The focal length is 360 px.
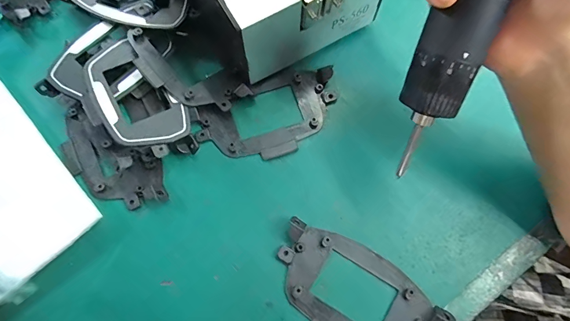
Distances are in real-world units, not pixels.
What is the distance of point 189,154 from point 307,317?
0.15m

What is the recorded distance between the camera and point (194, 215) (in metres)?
0.27

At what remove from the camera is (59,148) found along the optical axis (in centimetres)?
28.5

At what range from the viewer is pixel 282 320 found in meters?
0.25

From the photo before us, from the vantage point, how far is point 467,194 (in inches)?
11.09

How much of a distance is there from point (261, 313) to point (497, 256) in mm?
176

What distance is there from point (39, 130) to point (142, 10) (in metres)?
0.13

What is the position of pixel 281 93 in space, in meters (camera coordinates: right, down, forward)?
(-0.003, -0.056, 0.302)

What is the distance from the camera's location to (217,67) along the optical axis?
305mm

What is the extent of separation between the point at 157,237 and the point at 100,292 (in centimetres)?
5.4

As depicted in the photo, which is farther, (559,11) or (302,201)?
(302,201)

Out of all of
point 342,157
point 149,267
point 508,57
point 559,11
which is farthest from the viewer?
point 342,157

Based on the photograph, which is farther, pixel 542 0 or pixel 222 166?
pixel 222 166

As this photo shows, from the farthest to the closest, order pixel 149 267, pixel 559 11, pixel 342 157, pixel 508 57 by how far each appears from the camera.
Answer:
pixel 342 157, pixel 149 267, pixel 508 57, pixel 559 11

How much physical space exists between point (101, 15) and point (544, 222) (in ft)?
1.27

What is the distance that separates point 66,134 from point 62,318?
0.14m

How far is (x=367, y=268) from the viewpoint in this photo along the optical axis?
0.26m

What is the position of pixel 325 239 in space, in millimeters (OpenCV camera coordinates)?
(29, 57, 265)

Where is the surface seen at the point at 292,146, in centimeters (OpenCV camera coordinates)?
(0.6, -1.1, 28.6)

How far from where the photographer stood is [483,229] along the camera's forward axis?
0.27 meters

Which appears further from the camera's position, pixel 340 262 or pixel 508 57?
pixel 340 262

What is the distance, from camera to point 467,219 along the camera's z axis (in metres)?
0.28

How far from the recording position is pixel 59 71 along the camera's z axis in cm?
28.6
